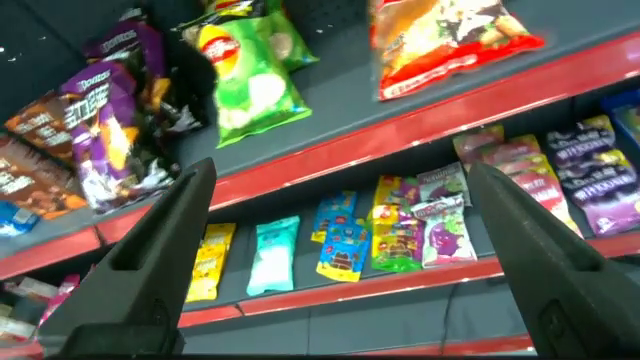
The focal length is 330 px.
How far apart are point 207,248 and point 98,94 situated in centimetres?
60.3

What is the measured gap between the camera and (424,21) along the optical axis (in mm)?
374

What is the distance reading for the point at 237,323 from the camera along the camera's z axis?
4.095 feet

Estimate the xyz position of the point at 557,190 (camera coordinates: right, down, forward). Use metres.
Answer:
(0.454, 0.002, 0.628)

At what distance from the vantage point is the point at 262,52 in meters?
0.47

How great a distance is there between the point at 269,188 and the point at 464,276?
0.45 metres

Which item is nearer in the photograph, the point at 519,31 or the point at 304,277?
the point at 519,31

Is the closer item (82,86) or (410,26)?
(410,26)

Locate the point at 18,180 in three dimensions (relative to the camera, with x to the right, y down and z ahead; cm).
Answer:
(-53.8, -1.7, 59.0)

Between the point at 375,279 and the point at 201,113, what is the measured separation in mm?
490

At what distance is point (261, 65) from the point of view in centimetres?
46.8

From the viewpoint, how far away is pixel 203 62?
2.093 feet

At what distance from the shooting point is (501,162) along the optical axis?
0.72m

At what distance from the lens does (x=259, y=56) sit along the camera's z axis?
0.47m

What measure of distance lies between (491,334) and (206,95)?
934mm

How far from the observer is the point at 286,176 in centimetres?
45.2

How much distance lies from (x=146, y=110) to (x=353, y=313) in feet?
2.81

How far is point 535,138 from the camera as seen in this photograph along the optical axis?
729 mm

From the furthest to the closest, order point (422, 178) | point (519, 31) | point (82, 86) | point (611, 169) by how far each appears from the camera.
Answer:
point (422, 178) > point (611, 169) > point (82, 86) > point (519, 31)

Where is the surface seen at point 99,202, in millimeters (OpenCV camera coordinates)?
(-366, 22, 548)

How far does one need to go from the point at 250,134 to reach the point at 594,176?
646mm

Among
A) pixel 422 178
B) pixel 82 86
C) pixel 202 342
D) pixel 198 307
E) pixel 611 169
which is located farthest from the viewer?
pixel 202 342
